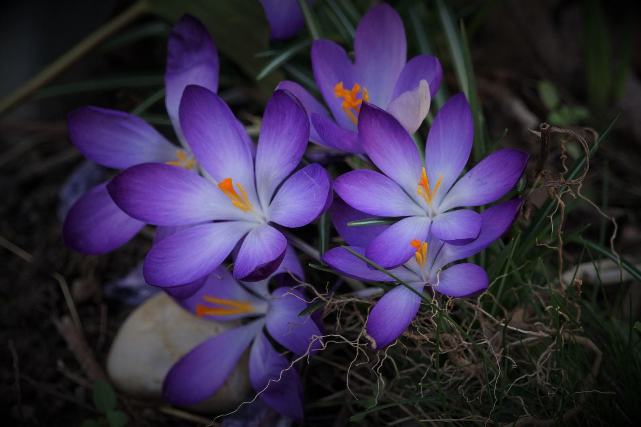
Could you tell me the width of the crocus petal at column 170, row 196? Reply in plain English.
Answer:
I'd put it at 0.6 inches.
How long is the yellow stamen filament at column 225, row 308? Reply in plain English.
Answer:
That's around 0.6 inches.
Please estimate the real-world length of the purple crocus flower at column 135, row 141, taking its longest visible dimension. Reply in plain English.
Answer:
2.9 inches or so.
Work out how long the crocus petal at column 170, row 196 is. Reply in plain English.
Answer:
About 1.5 inches.
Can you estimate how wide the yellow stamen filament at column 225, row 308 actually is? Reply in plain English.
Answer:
Maybe 0.2 inches.
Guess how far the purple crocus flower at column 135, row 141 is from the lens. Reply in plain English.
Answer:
6.3 inches, roughly.
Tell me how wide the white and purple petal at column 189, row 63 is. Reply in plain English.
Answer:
Somewhere near 0.6 inches.
